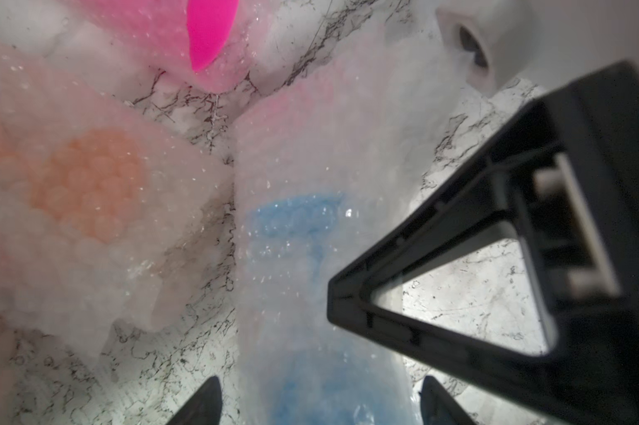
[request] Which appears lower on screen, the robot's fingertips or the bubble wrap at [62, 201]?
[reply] the robot's fingertips
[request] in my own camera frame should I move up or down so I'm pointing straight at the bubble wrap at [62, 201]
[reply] up
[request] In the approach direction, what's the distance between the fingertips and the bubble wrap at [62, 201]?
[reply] roughly 1.5 in
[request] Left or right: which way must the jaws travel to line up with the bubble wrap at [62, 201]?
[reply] left
